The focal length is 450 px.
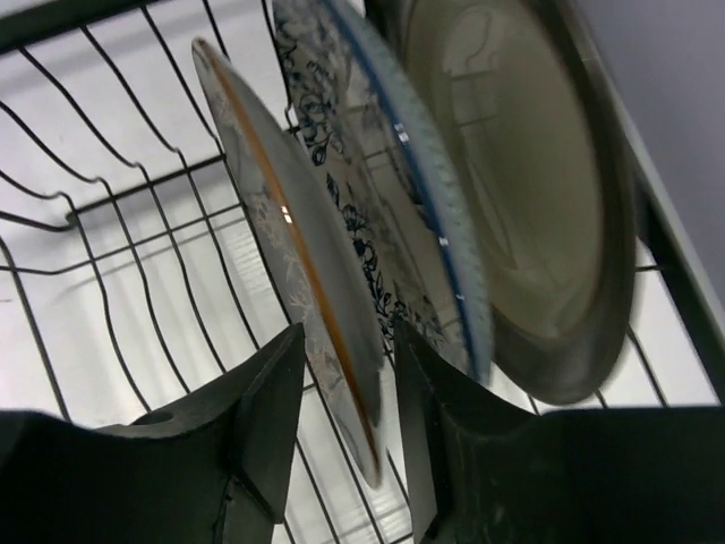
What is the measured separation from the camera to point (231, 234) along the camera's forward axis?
1.068ft

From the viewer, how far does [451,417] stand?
0.234 ft

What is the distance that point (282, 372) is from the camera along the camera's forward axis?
11.0 cm

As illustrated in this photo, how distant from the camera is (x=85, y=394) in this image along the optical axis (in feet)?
0.996

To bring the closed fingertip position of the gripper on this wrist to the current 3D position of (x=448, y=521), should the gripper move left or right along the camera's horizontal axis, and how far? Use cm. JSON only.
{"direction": "right", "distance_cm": 1.8}

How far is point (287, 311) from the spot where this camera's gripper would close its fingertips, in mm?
178

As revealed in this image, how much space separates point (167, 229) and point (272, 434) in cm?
26.3

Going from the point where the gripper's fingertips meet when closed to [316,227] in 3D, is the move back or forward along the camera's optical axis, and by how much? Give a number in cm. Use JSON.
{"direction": "back", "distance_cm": 2.2}

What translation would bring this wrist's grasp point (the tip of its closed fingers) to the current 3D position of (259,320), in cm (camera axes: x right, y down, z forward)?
(-7.0, 1.3, 17.1)

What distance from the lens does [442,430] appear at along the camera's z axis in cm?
6.4

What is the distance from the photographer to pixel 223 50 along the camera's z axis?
1.112 feet

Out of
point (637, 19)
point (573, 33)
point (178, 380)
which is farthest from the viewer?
point (637, 19)

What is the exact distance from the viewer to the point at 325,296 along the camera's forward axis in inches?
4.72

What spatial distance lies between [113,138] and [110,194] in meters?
0.042

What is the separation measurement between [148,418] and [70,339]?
0.287 m

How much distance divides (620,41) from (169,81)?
1.205 ft

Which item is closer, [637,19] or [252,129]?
[252,129]

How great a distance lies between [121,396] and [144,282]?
0.260ft

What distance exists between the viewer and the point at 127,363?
1.012 feet

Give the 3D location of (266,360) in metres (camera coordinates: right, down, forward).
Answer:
(-0.023, 0.020, 0.107)

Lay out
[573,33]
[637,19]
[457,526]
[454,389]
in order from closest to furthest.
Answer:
[457,526] → [454,389] → [573,33] → [637,19]

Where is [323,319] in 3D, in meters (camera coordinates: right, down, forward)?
(-0.011, 0.012, 0.122)

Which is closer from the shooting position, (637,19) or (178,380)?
(178,380)

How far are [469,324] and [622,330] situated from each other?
0.054 m

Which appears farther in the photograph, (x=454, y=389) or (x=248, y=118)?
(x=248, y=118)

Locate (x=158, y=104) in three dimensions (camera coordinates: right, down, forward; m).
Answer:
(-0.154, -0.127, 0.331)

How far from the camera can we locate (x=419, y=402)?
0.088 metres
